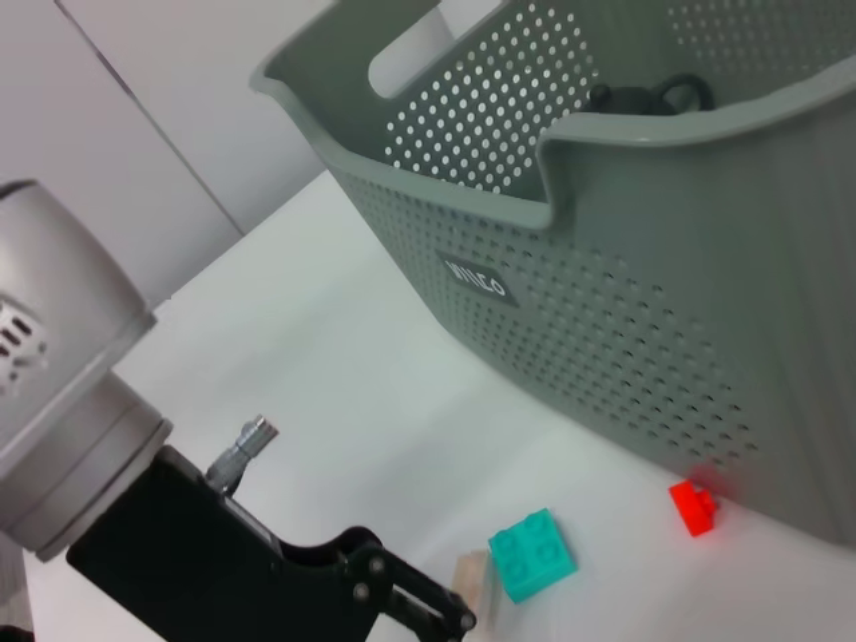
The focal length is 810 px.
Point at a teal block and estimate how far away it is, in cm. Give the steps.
Location: (530, 554)
Endpoints: (499, 571), (562, 540)
Apparent size = sqrt((562 - 499)^2 + (571 - 540)^2) = 70 px
Real size ≈ 3.1 cm
Distance = focal length * real size / apparent size = 810 * 3.1 / 70 = 35.9 cm
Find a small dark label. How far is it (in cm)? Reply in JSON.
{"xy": [483, 280], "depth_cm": 34.7}
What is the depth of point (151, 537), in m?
0.261
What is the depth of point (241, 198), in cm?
86.7
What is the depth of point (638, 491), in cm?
36.3
